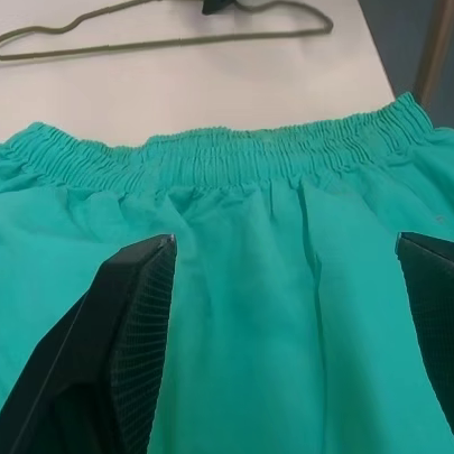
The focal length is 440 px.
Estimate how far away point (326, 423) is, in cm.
14.7
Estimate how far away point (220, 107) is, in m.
0.280
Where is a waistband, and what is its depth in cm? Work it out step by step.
Pixel: (213, 157)
Opposite edges: (23, 163), (429, 131)
Span in the image = sqrt((429 - 23)^2 + (163 - 131)^2) = 407 px
Physical span ≈ 21.5 cm
Distance = focal length * physical span / span in the image = 440 * 21.5 / 407 = 23.2 cm
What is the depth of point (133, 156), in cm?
24.7
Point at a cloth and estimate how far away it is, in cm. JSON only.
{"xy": [293, 376], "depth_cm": 15.7}
